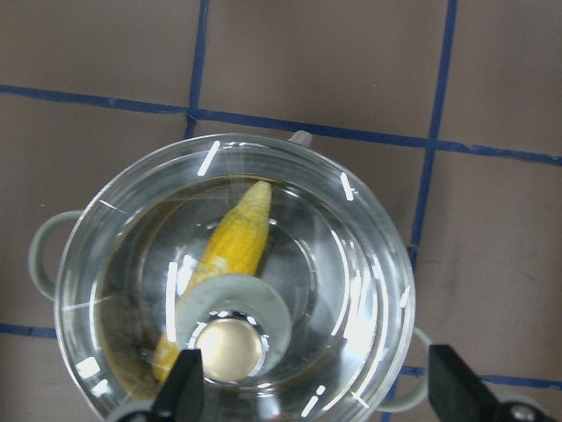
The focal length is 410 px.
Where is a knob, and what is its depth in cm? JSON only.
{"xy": [226, 349], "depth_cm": 21.7}
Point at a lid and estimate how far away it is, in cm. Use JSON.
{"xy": [351, 263], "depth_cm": 33.4}
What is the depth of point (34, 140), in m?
0.392
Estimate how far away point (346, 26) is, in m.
0.389
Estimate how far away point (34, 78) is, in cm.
38.5
